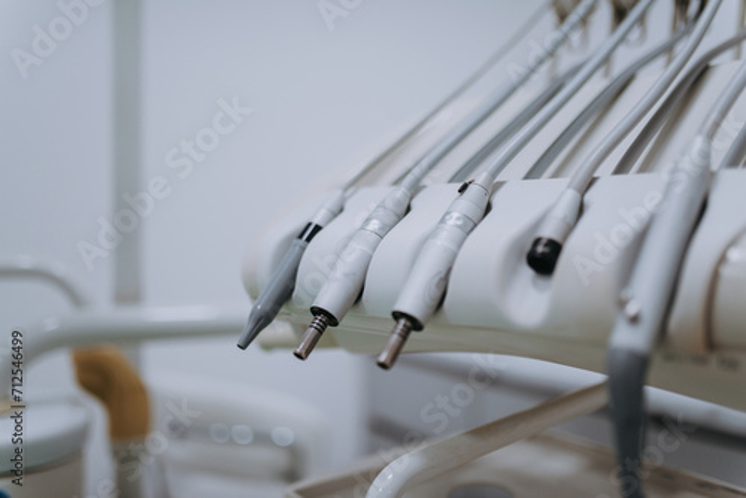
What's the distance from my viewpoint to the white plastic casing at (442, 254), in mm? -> roughly 435 millimeters
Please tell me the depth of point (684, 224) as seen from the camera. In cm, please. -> roughly 38.3 centimeters
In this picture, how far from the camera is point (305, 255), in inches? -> roughly 20.2 inches
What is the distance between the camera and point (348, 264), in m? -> roughly 0.466 meters
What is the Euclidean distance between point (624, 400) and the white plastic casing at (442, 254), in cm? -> roughly 12.3 centimeters
